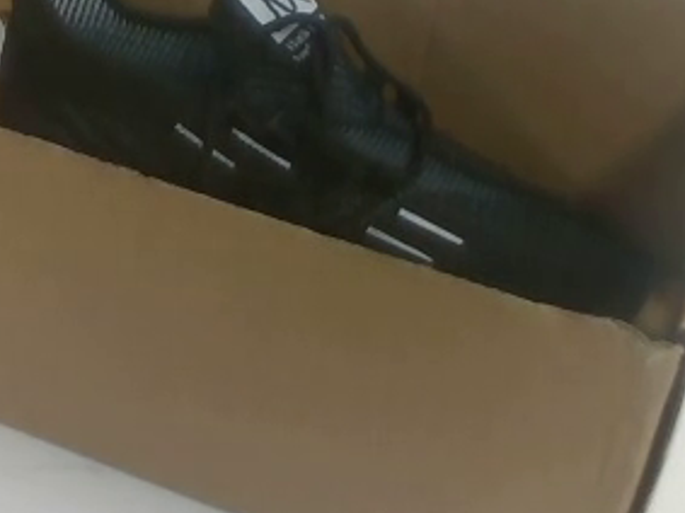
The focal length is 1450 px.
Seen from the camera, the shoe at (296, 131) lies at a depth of 55.4 cm.
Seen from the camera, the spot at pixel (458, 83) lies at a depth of 62.4 cm.
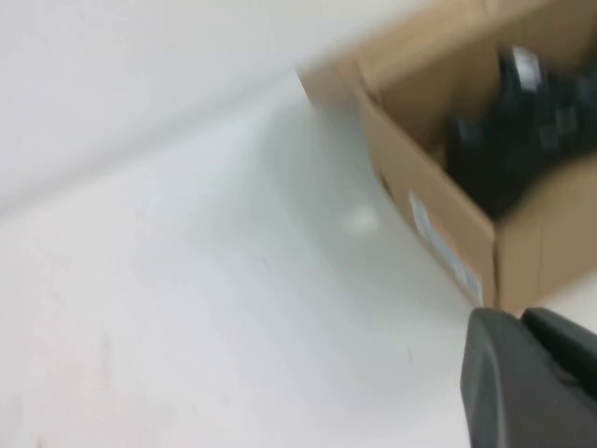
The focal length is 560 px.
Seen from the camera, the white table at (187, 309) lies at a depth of 59.7 cm.
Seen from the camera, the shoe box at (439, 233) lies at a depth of 50.1 cm.
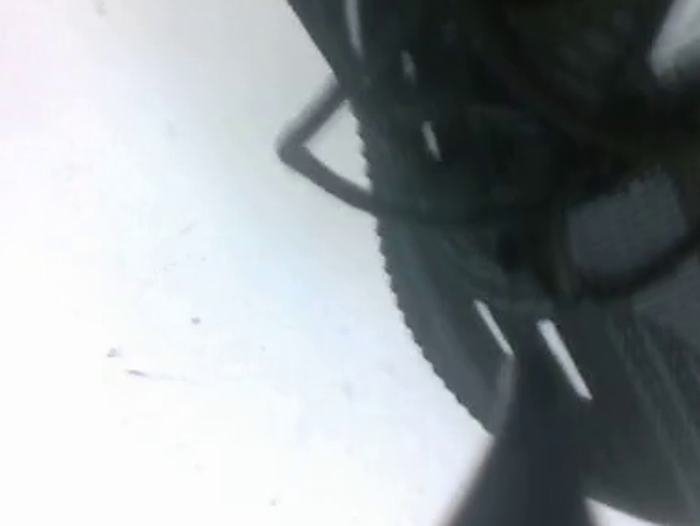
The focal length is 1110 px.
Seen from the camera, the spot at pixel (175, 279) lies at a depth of 43.1 cm.
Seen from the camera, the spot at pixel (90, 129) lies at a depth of 44.7 cm.
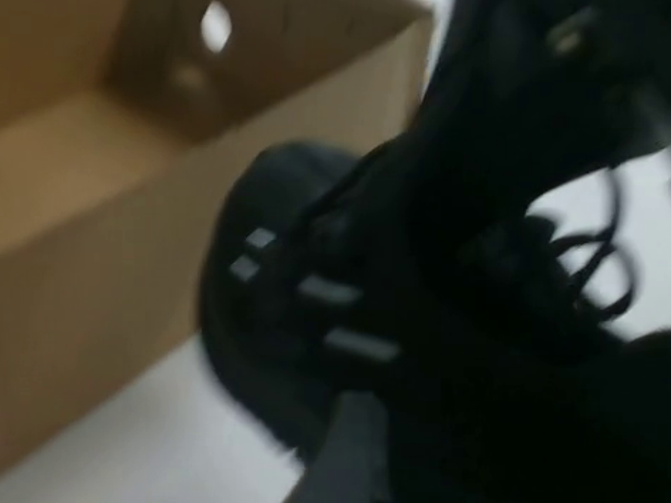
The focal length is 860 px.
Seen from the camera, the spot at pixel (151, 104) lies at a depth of 57.8 cm.
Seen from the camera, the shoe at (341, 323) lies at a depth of 22.0 cm.
